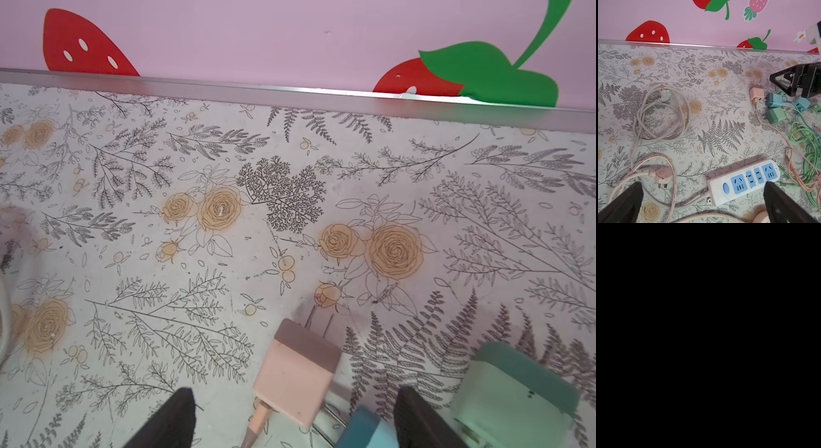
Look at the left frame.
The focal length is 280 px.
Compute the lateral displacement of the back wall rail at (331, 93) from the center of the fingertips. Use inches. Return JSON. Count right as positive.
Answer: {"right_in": 1.6}
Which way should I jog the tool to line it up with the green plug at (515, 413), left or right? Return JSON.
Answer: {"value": "right"}
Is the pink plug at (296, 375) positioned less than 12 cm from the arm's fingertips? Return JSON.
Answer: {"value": true}
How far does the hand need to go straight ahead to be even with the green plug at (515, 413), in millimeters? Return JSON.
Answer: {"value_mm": 26}
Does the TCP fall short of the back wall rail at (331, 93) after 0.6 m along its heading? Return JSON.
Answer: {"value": false}
